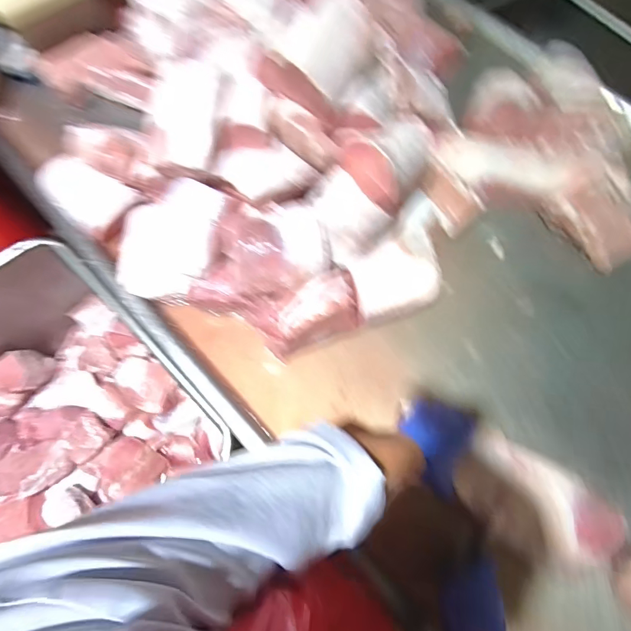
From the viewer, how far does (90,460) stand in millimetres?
1085

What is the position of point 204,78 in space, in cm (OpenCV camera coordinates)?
(-17.8, -37.9, 63.9)

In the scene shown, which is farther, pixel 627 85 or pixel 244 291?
pixel 627 85

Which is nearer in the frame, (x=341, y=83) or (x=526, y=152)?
(x=341, y=83)

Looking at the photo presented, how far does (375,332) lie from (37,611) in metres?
0.60

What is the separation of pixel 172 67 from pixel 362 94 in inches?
12.39

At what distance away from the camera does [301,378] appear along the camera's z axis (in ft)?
2.27

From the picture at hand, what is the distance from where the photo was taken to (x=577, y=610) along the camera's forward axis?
23.17 inches

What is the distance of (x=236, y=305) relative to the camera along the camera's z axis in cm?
68.5

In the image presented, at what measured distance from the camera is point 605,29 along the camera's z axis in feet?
4.27

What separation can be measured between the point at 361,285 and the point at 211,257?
10.29 inches

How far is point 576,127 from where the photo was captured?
826 mm

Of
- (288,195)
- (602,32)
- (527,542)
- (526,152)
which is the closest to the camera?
(527,542)

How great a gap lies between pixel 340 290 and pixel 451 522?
38.9 centimetres

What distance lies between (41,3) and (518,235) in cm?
105.6

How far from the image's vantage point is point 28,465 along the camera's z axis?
106.8 centimetres

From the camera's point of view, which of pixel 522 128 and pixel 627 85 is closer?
pixel 522 128

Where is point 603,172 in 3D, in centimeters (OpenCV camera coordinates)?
(55.0, -27.3, 76.3)

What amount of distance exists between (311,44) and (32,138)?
0.72m

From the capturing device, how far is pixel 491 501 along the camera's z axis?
571 mm

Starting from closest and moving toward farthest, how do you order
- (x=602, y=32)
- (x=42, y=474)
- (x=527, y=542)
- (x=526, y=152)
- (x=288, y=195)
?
(x=527, y=542), (x=288, y=195), (x=526, y=152), (x=42, y=474), (x=602, y=32)

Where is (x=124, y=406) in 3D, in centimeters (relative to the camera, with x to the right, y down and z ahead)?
(-54.0, 25.8, 113.1)

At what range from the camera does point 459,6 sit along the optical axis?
109.1 centimetres
